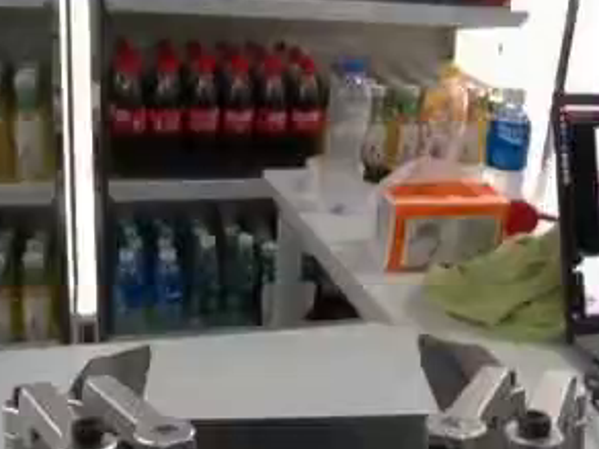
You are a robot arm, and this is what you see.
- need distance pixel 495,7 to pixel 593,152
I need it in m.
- 0.87 m
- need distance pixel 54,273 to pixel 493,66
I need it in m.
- 1.24 m
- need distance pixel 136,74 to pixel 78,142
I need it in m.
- 0.20 m
